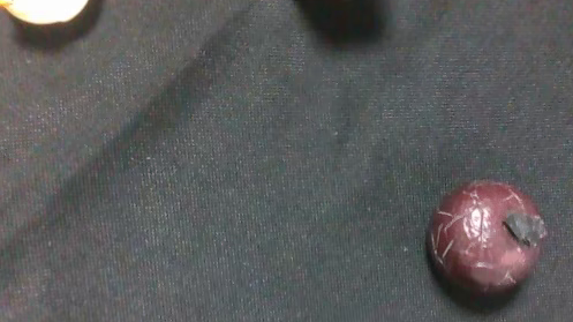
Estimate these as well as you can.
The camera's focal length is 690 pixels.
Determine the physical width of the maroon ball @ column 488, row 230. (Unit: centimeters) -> I'd say 5.7 centimeters.
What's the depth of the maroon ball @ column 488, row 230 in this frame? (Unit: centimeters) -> About 35.3 centimeters.
